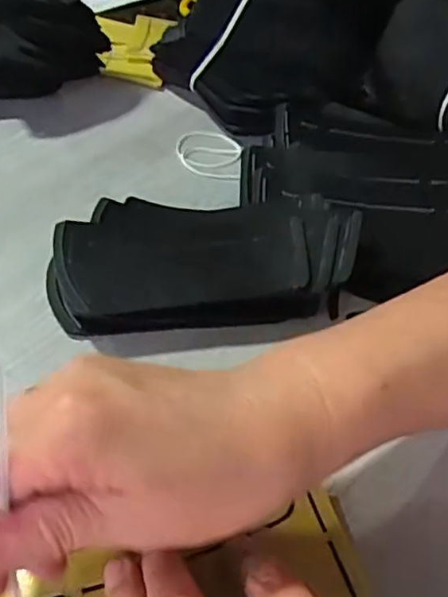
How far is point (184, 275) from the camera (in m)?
0.35
